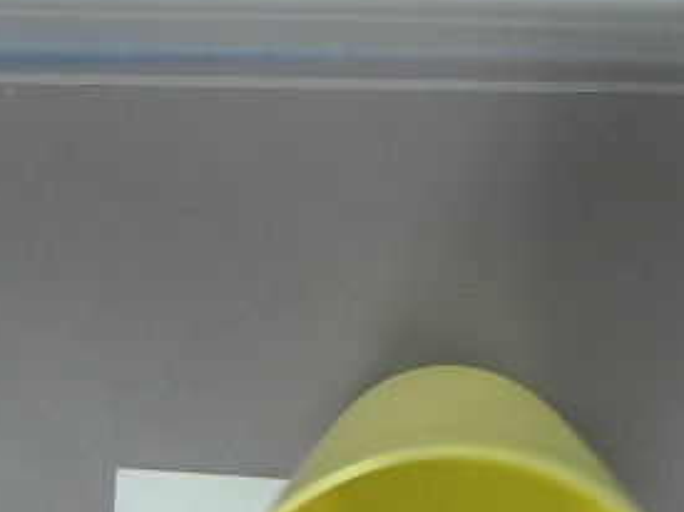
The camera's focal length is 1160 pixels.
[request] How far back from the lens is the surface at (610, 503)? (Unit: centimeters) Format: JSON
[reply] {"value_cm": 19.7}
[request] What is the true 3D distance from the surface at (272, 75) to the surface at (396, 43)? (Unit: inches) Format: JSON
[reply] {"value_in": 1.1}
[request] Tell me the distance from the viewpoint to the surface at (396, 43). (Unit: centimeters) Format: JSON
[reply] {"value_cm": 23.9}
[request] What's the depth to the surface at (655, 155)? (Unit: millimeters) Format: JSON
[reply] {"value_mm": 244}
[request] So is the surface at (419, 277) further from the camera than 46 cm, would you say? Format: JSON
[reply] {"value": false}
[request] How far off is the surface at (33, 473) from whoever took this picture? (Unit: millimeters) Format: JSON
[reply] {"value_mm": 255}
